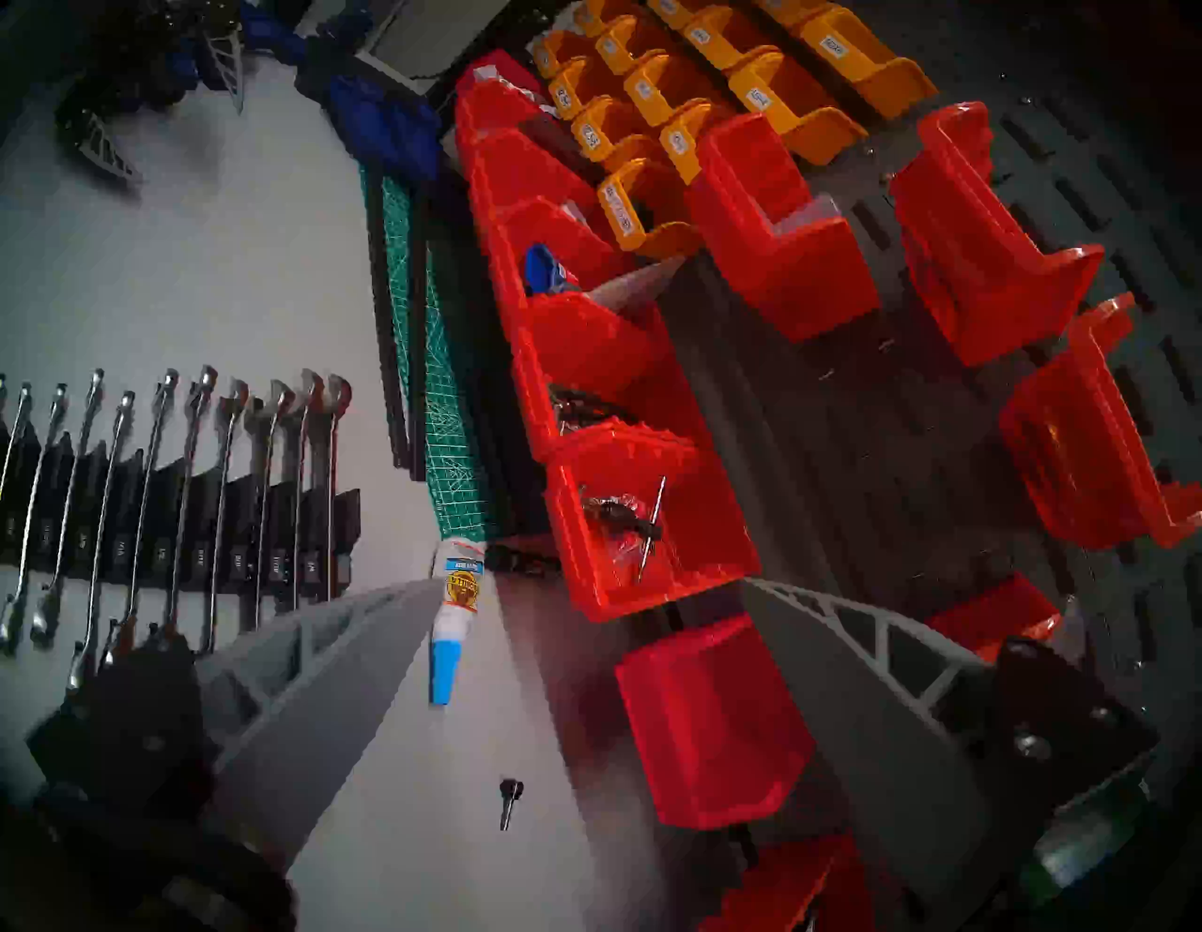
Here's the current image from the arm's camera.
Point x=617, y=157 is 199mm above the table.
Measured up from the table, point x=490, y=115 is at 124mm.
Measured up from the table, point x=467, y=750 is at 0mm.
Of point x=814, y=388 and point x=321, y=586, point x=321, y=586 is lower.
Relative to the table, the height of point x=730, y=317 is 209mm.
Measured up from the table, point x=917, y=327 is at 336mm.
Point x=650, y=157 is 223mm above the table.
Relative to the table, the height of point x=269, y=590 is 18mm.
